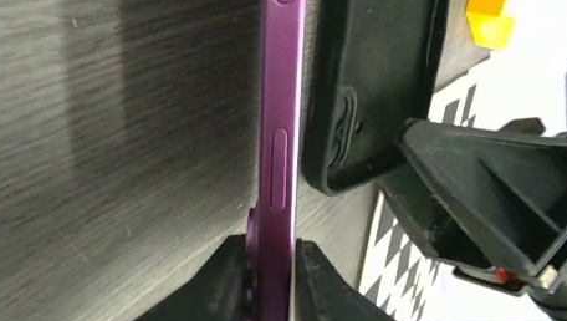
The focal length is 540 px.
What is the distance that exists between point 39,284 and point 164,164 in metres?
0.04

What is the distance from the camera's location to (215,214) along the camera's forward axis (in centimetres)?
16.3

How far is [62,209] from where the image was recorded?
111mm

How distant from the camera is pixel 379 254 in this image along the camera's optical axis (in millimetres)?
353

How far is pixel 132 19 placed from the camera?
0.368 feet

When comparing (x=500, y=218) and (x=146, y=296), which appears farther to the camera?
(x=500, y=218)

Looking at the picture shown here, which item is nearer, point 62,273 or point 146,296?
point 62,273

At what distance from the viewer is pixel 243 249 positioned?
12.5 centimetres

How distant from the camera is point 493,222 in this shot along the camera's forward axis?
22.5 cm

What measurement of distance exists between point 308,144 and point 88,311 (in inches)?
4.27

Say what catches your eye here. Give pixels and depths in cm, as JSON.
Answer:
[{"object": "purple phone", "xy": [282, 65], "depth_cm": 10.9}]

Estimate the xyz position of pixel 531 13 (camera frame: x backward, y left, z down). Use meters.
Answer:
(-0.530, -0.243, -0.144)

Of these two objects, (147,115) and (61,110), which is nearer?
(61,110)

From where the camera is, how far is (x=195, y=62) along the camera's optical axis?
0.13 metres

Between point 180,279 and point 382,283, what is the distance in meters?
0.26

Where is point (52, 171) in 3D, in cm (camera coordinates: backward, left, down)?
(-10.6, 4.6, 0.2)

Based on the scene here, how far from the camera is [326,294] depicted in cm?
9.5

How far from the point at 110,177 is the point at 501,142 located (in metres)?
0.17
